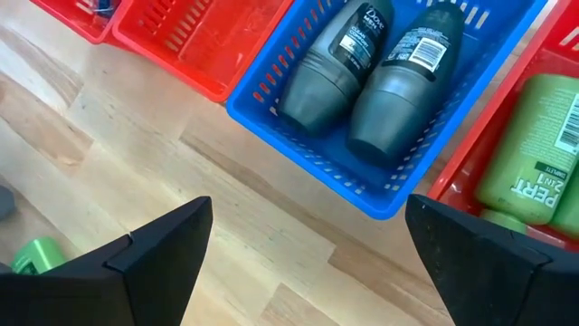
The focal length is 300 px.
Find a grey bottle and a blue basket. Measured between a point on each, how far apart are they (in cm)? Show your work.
Grey bottle: at (399, 102), depth: about 16.2 cm
Blue basket: at (507, 14), depth: about 16.8 cm
Offset in the image plane: about 8.4 cm
Depth offset = 16.8 - 16.2 = 0.6 cm
Total distance = sqrt(offset in the image plane^2 + depth offset^2) = sqrt(8.4^2 + 0.6^2) = 8.4 cm
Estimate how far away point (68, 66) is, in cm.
29.6
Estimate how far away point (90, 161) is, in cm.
27.1
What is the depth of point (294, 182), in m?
0.22
